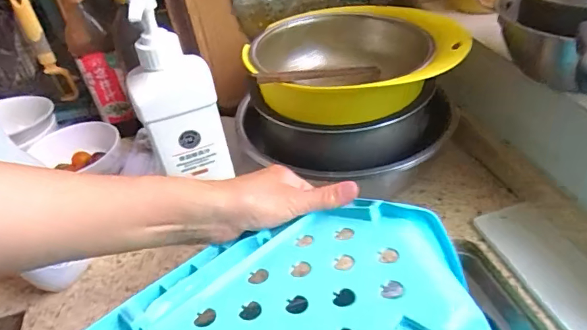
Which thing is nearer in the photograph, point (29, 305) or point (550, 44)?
point (550, 44)

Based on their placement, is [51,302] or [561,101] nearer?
[561,101]

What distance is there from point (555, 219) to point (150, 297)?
0.421 m

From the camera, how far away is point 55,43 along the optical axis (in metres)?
0.740

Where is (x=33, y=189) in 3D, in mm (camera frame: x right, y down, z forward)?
(-181, 17, 323)

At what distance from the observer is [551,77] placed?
1.516 feet

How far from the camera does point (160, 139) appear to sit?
462mm

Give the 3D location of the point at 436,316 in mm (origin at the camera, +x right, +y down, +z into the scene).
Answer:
(92, 97, 288)

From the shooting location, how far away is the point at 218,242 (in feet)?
1.264

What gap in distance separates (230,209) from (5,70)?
58.4 cm

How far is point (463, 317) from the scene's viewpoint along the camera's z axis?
0.951 feet

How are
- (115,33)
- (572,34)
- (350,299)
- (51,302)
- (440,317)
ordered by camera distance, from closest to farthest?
1. (440,317)
2. (350,299)
3. (572,34)
4. (51,302)
5. (115,33)

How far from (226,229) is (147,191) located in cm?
6.9

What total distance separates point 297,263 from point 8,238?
202 mm

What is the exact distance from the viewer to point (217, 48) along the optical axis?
67.2cm

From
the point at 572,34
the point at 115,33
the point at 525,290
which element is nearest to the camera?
the point at 572,34

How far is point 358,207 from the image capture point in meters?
0.388

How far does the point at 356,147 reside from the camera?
1.858 ft

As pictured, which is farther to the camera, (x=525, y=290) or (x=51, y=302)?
(x=51, y=302)

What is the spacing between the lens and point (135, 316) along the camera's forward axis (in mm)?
335

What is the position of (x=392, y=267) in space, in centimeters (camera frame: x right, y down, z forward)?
(7.3, 7.6, 33.2)

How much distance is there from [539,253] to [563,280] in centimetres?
3.4

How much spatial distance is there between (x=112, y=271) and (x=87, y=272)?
0.028m
